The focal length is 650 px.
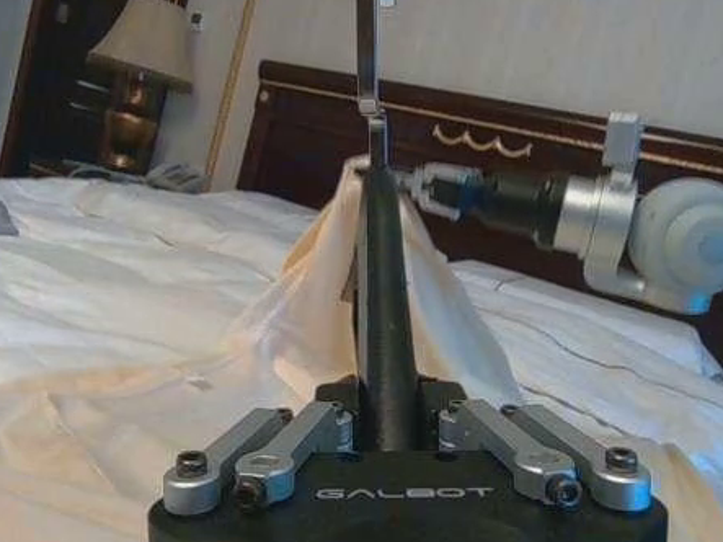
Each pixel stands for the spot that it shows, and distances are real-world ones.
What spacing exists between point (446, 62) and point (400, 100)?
0.21m

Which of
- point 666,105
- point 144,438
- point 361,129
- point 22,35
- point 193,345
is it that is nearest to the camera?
point 144,438

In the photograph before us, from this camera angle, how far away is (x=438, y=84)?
223.9 centimetres

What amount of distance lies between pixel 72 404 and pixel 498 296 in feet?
3.12

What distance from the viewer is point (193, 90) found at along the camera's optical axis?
2806 mm

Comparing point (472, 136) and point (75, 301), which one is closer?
point (75, 301)

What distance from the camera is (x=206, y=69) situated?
2.77m

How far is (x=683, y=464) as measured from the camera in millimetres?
628

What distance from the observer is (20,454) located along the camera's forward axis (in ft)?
1.35

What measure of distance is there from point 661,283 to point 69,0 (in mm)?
3762

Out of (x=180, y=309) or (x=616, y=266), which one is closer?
(x=616, y=266)

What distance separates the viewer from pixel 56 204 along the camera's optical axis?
1530mm

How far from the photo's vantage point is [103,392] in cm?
53.4

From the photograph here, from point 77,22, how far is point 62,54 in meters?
0.20

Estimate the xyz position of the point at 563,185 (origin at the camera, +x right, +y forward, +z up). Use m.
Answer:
(0.170, 0.540, 0.072)

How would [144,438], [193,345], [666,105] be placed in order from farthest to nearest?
[666,105], [193,345], [144,438]

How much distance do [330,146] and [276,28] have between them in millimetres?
603

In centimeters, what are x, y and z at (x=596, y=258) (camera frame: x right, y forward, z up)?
(19.6, 53.8, 1.0)

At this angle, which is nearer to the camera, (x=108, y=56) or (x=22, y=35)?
(x=108, y=56)

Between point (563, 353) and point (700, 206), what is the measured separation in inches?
23.40

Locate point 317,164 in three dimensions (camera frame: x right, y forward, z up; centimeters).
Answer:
(-16.7, 243.0, 40.7)

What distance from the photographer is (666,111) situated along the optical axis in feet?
6.20

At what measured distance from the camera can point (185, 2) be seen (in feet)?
9.31
